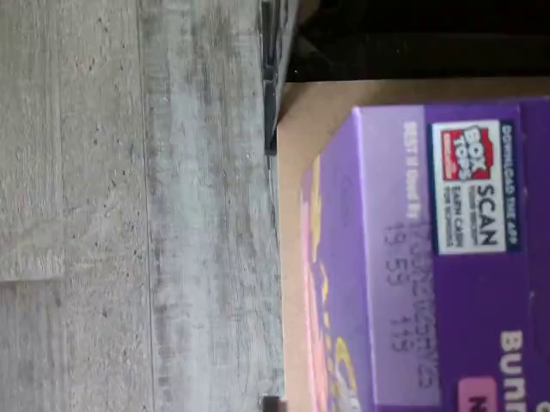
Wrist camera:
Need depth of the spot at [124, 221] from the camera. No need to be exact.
0.36 m
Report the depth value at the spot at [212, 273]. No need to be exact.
0.37 m
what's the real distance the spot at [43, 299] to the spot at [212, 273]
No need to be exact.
0.12 m
